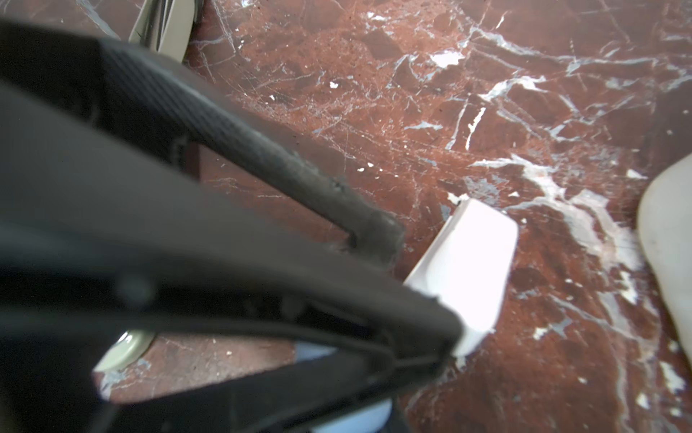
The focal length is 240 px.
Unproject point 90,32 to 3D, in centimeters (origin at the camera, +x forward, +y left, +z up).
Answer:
(21.3, 21.6, 15.3)

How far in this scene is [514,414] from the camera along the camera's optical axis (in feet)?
0.308

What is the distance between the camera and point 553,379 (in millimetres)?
97

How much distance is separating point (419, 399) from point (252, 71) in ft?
0.681

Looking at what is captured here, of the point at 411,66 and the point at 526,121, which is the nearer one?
the point at 526,121

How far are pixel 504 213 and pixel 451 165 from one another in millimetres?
35

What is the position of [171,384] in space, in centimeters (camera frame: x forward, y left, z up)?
(10.8, 7.3, -6.8)

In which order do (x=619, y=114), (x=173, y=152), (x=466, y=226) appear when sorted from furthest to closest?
(x=619, y=114) > (x=466, y=226) > (x=173, y=152)

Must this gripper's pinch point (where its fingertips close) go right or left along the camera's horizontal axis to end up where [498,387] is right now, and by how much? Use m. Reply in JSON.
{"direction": "right", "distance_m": 0.066}

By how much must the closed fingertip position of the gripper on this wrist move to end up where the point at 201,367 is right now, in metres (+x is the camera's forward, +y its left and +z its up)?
(0.015, 0.059, -0.012)

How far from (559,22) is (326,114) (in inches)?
6.82

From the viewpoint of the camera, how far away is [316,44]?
181mm

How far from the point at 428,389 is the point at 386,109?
0.461 ft

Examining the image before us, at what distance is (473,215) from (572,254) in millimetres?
63

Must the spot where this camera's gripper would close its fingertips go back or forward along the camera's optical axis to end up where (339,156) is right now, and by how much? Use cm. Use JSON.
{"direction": "forward", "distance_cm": 4.9}

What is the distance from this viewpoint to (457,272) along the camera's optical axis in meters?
0.078

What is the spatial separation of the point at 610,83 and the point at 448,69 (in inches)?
3.63

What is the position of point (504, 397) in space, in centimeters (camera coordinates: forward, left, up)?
(9.6, -6.6, -6.6)

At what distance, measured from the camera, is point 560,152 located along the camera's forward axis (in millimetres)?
132

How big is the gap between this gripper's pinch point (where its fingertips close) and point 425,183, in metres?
0.092

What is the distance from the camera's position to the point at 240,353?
0.360 feet

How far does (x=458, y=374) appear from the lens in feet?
0.327

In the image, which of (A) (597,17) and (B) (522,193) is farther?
(A) (597,17)

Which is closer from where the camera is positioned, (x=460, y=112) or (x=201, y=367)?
(x=201, y=367)

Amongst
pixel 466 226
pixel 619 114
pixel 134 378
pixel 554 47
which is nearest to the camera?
pixel 466 226

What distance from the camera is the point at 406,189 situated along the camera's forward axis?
0.132m

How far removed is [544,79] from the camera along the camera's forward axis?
0.496 ft
